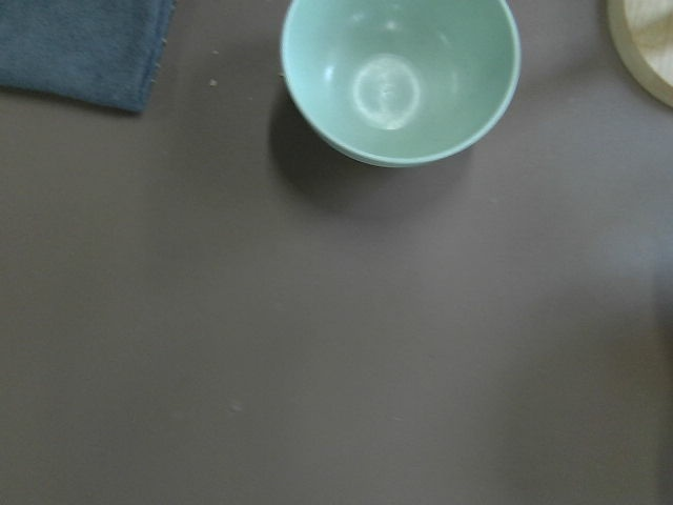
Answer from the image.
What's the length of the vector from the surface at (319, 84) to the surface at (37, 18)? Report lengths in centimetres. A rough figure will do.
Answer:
19 centimeters
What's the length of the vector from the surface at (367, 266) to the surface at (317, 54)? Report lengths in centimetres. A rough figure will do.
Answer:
14 centimeters
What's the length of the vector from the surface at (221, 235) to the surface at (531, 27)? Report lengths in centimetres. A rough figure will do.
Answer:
26 centimeters
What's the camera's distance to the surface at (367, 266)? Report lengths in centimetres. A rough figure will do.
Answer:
32 centimeters
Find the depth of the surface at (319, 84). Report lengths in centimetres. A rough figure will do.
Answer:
31 centimeters
